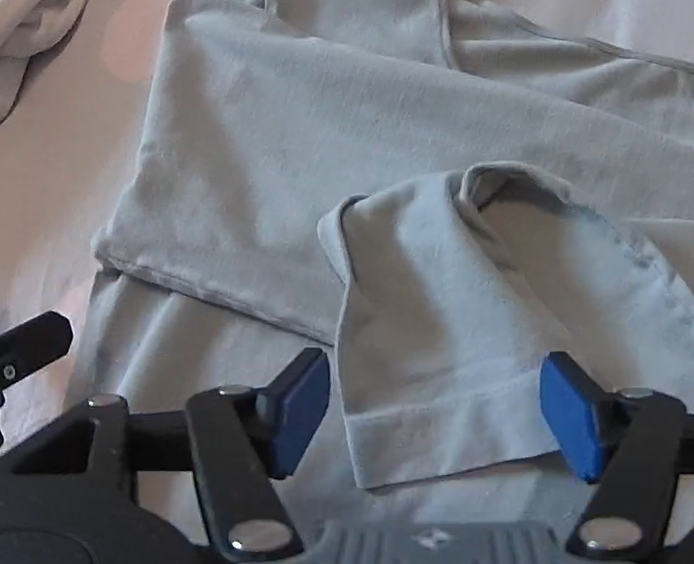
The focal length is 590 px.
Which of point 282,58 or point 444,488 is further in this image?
point 282,58

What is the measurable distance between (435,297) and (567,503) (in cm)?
9.4

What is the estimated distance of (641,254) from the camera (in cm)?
21.3

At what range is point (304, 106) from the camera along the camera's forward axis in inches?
10.36

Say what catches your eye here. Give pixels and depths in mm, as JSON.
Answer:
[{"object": "pale grey-blue long-sleeved shirt", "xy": [369, 114], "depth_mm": 252}]

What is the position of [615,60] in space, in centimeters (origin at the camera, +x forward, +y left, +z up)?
(24.1, -12.2, 10.2)

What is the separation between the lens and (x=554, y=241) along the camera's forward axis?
8.89 inches

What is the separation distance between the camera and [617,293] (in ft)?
0.70

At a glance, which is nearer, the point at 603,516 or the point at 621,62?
the point at 603,516

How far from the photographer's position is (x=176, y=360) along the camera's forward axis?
246 millimetres

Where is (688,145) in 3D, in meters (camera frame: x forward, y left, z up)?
(0.223, -0.147, 0.058)

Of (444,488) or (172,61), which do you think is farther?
(172,61)

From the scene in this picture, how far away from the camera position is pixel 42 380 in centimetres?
26.6

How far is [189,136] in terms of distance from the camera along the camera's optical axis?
26.4 cm

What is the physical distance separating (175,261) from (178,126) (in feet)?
0.21

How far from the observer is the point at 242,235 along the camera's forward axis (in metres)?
0.25

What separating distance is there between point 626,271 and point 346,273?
11.0 cm

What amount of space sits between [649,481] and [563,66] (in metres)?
0.23
